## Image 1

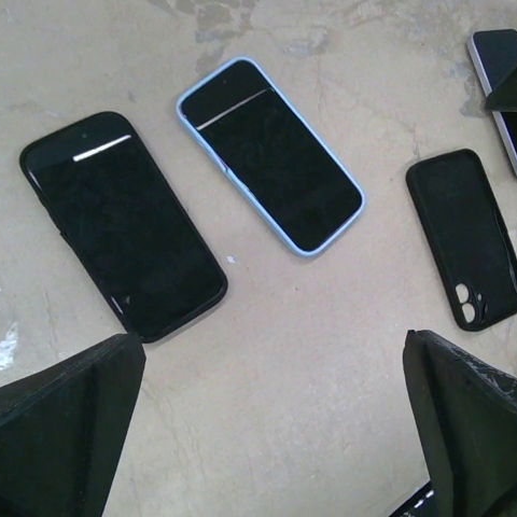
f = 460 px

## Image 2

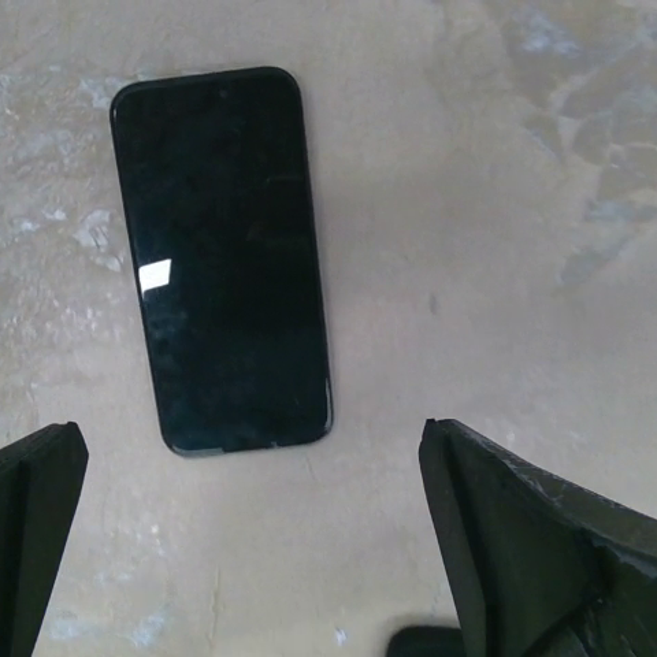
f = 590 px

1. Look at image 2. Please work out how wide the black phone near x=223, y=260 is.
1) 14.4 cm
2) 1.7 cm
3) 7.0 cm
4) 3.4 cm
3) 7.0 cm
